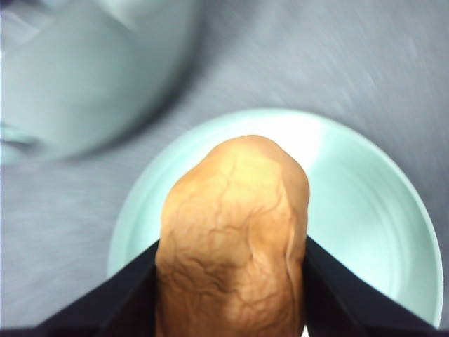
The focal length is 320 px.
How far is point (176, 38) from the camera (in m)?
0.230
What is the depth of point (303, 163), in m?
0.232
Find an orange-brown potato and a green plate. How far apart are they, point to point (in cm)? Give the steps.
Orange-brown potato: at (229, 256), depth ≈ 8.8 cm
Green plate: at (368, 217), depth ≈ 21.3 cm
Difference in the image plane ≈ 9.3 cm
Depth difference = 21.3 - 8.8 = 12.5 cm
Distance = √(difference in the image plane² + depth difference²) = √(9.3² + 12.5²) = 15.6 cm
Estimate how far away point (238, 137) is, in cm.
10.8
